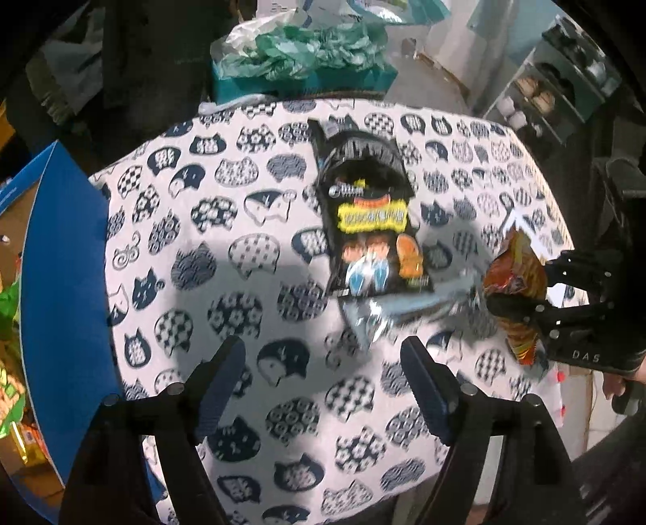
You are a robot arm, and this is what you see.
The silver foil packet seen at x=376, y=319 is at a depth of 179 millimeters.
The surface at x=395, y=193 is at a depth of 211 millimeters.
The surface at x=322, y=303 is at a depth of 196 millimeters.
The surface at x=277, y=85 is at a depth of 304 millimeters.
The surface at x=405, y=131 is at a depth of 267 millimeters.
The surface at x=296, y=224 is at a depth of 212 millimeters.
